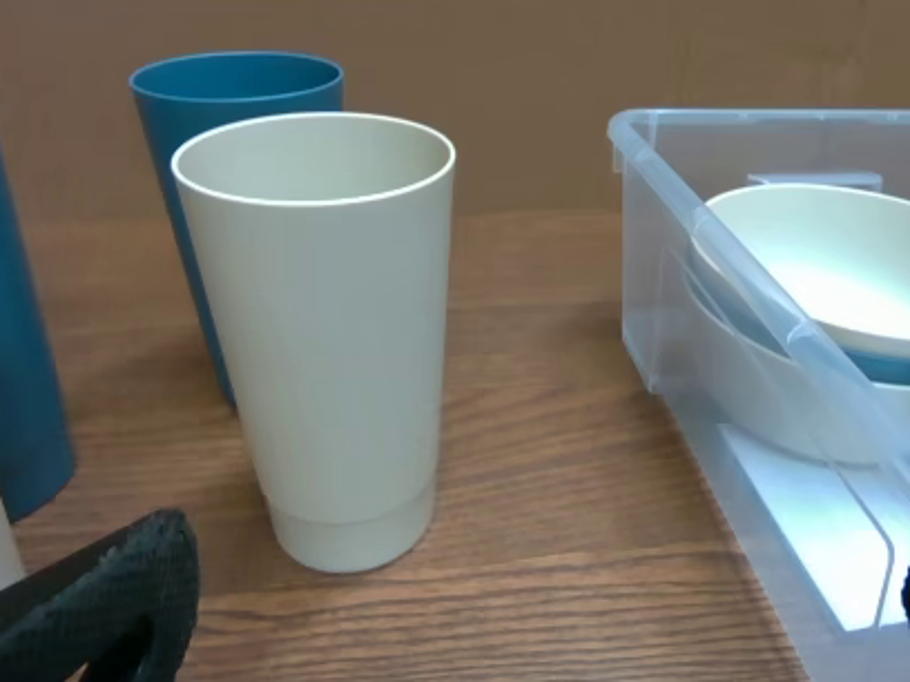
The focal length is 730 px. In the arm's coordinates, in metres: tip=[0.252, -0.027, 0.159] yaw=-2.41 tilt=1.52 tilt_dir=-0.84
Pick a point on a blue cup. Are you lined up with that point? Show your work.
Blue cup: pixel (259, 81)
Spot straight below the gripper: below the image
Error right in the image ≈ -0.144 m
Error up in the image ≈ 0.284 m
Image right, in the arm's axes = (cos(yaw), sin(yaw)) = (cos(-2.41), sin(-2.41)) = (-0.744, -0.668)
Image up, in the arm's axes = (-sin(yaw), cos(yaw)) = (0.668, -0.744)
Move = error right × image right + error up × image up = -0.144 × (-0.744, -0.668) + 0.284 × (0.668, -0.744) = (0.297, -0.115) m
Target = tip + move = (0.252, -0.027) + (0.297, -0.115) = (0.549, -0.142) m
Length of the move = √(0.297² + (-0.115)²) = 0.318 m
Lined up (within 0.02 m)? 0.318 ≥ 0.02, so no
